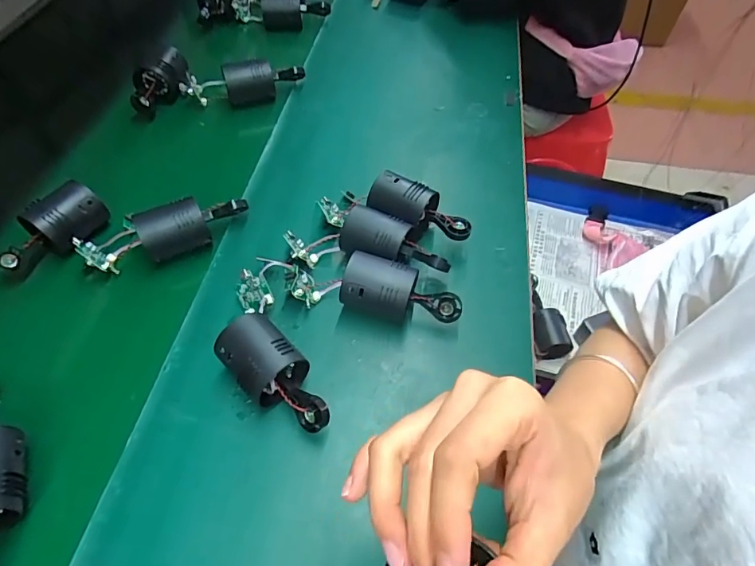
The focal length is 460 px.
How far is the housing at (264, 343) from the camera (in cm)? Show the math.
Opposite edges: (268, 261), (315, 433)
True size: about 15.9 cm
Size in the image = sqrt((315 - 268)^2 + (433 - 261)^2) = 178 px
Depth = focal length * true size / size in the image = 460 * 15.9 / 178 = 41.1 cm
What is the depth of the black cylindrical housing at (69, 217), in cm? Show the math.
Opposite edges: (31, 234), (95, 193)
True size: about 8.1 cm
Size in the image = sqrt((95 - 31)^2 + (234 - 193)^2) = 76 px
Depth = focal length * true size / size in the image = 460 * 8.1 / 76 = 49.0 cm
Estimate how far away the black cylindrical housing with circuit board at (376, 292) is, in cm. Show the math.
Opposite edges: (295, 271), (462, 305)
True size: about 16.6 cm
Size in the image = sqrt((462 - 295)^2 + (305 - 271)^2) = 170 px
Depth = focal length * true size / size in the image = 460 * 16.6 / 170 = 44.9 cm
